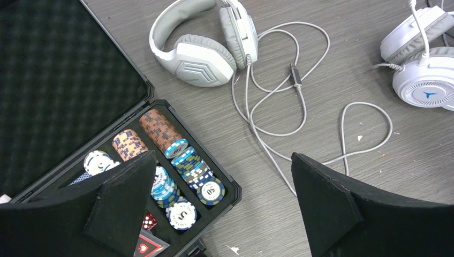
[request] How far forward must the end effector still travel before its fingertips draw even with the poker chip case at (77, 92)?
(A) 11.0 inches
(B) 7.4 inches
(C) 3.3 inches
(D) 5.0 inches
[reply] (B) 7.4 inches
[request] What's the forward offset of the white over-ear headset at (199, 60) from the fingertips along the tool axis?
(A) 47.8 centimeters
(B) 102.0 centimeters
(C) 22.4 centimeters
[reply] (C) 22.4 centimeters
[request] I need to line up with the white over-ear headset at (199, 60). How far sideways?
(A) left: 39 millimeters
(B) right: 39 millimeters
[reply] (A) left: 39 millimeters
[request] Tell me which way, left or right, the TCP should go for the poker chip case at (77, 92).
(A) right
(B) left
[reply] (B) left
